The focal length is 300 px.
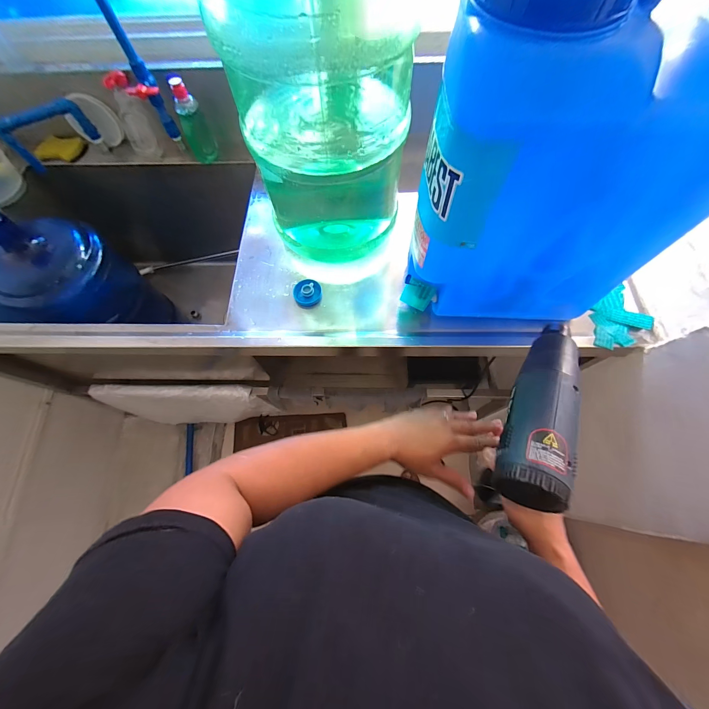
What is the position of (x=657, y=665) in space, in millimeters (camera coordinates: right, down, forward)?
(688, 707, 682)

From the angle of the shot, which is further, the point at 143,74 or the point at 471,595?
the point at 143,74

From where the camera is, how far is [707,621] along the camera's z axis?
593mm

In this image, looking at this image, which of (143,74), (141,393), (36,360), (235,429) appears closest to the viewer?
(143,74)

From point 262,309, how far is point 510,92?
18.87 inches

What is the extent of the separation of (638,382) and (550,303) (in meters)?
0.243

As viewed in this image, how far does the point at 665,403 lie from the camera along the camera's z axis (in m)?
0.500

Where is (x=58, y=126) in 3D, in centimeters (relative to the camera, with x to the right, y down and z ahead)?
(-71.4, -55.0, 72.3)

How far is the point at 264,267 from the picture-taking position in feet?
2.062

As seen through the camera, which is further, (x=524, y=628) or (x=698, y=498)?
(x=698, y=498)

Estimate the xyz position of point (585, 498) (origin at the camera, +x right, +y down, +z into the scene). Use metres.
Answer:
(0.508, 0.317, 0.661)

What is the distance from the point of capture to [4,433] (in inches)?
29.41

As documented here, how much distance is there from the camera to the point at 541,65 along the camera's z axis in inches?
9.15

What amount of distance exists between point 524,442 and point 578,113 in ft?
0.973

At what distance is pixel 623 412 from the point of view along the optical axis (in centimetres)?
57.9

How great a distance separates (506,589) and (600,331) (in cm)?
54.2

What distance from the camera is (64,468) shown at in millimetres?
918

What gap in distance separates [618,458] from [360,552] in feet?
2.173

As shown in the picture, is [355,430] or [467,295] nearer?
[355,430]

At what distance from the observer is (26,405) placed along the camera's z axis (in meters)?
0.818

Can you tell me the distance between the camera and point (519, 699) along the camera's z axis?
14.1cm

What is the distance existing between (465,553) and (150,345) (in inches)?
23.75

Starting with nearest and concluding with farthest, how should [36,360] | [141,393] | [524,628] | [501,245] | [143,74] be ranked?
[524,628] → [501,245] → [143,74] → [36,360] → [141,393]
